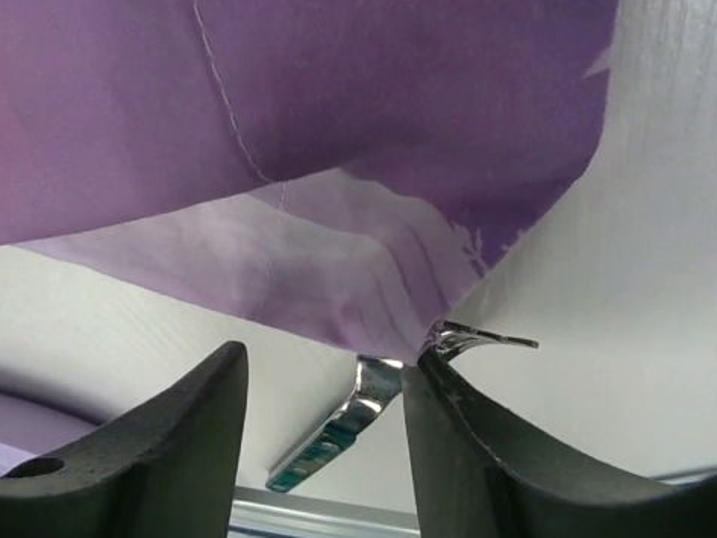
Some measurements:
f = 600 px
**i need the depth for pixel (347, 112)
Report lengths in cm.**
I'd say 8.7 cm.

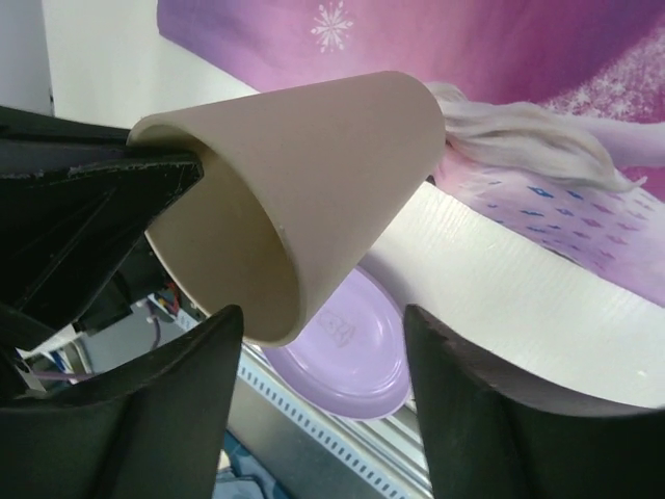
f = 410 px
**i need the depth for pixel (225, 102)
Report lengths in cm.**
I'd say 13.1 cm.

